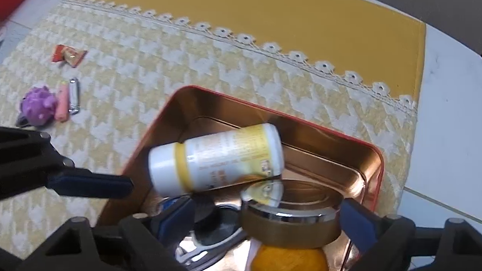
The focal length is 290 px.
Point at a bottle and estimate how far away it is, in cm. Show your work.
Location: (217, 160)
Edges: (149, 173), (282, 148)
Size in the image = sqrt((282 - 149)^2 + (173 - 148)^2) = 135 px
Actual size ≈ 10.5 cm
Depth = focal length * actual size / size in the image = 290 * 10.5 / 135 = 22.6 cm
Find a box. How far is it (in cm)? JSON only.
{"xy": [198, 108], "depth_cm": 25.6}
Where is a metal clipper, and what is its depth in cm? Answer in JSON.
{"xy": [74, 96], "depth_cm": 30.3}
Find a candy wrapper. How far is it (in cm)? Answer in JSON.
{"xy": [69, 54], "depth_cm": 33.1}
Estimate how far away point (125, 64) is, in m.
0.332
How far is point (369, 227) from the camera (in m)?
0.099
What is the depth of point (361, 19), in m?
0.362
